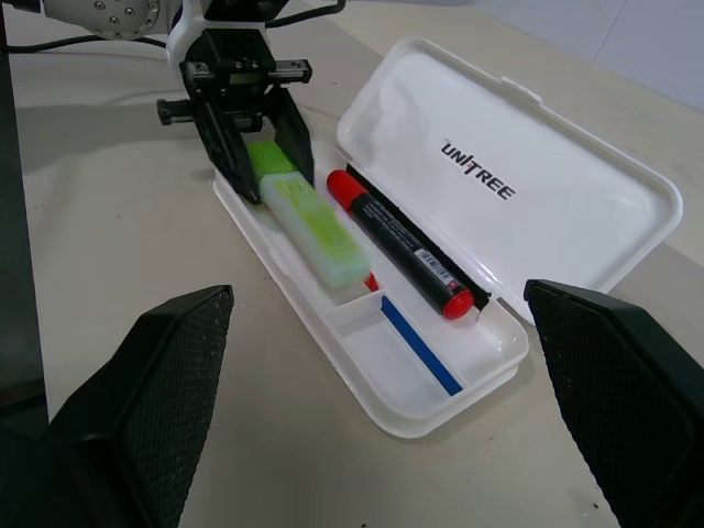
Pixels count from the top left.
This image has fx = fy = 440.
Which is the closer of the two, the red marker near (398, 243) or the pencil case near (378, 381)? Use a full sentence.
Between the pencil case near (378, 381) and the red marker near (398, 243), the nearer to the camera turns out to be the pencil case.
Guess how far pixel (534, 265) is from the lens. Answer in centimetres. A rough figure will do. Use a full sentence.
From where the picture was taken, pixel (534, 265) is about 22 cm away.
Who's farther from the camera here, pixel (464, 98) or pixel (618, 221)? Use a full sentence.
Between pixel (618, 221) and pixel (464, 98), the one that lies farther from the camera is pixel (464, 98).
